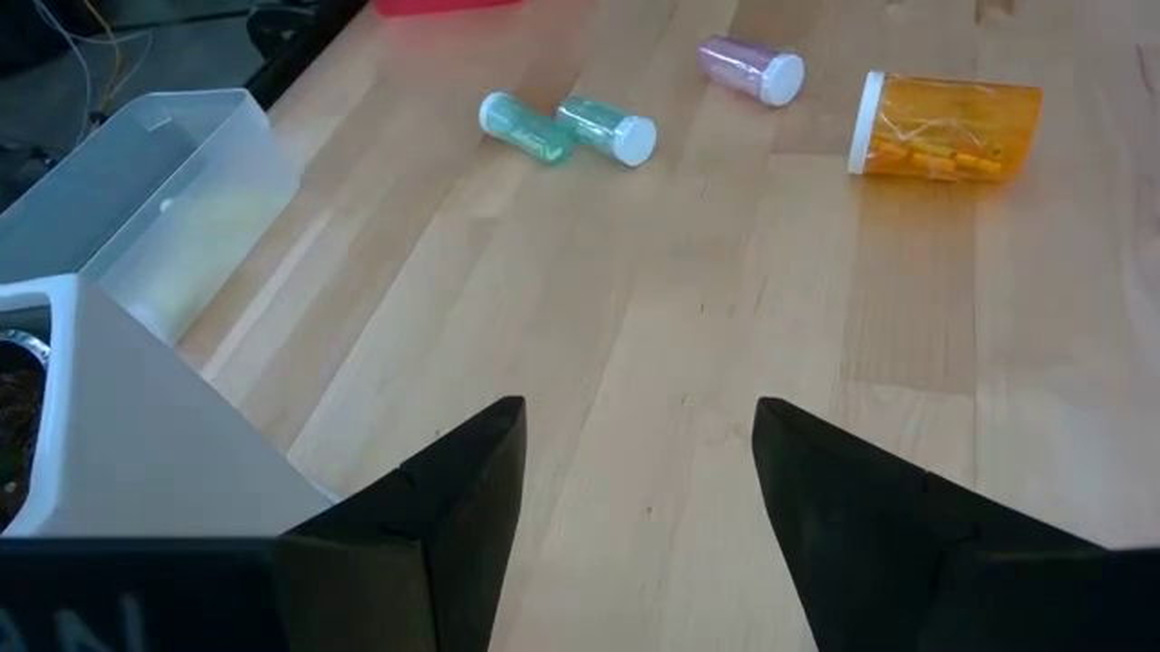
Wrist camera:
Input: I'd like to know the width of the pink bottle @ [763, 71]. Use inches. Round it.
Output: 1 inch
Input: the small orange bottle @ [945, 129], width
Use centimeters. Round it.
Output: 4 centimeters
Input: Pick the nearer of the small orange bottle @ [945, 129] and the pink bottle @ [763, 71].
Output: the small orange bottle
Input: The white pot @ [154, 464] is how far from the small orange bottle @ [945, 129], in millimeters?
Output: 313 millimeters
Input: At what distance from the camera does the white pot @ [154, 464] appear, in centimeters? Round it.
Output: 14 centimeters
